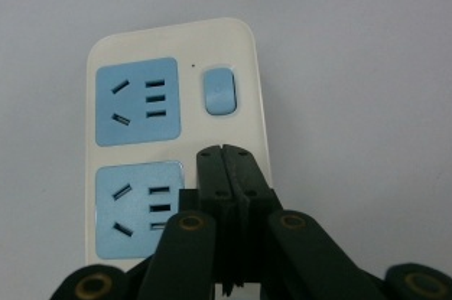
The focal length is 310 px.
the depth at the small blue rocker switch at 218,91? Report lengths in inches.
4.7 inches.

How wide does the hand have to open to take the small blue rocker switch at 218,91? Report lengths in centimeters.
1.1 centimeters.

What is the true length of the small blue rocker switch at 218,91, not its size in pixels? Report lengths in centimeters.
1.8 centimeters.

